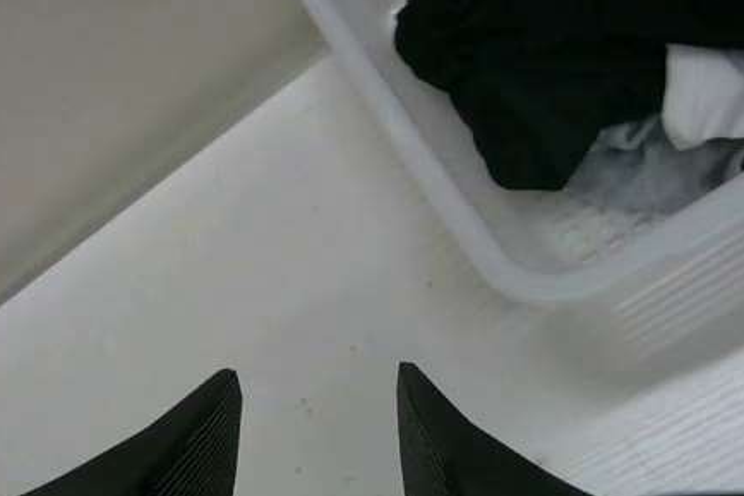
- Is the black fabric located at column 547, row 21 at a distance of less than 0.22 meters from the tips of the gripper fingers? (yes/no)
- No
